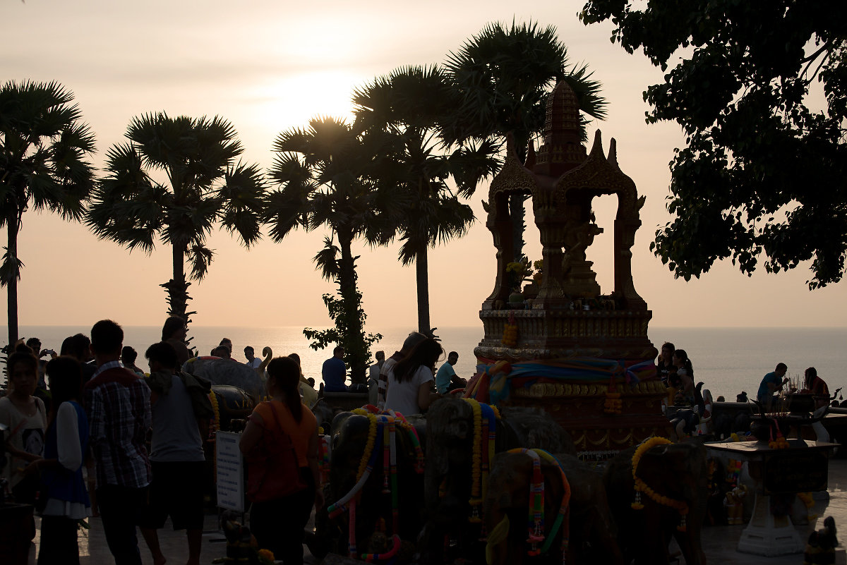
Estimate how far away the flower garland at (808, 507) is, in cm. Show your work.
Opposite edges: (806, 492), (809, 523)
Real span ≈ 32.3 cm
Span in the image = √((809 − 806)² + (523 − 492)²) = 31 px
Focal length ≈ 970 px
Depth = focal length × real span ÷ span in the image = 970 × 32.3 ÷ 31 = 1010.7 cm
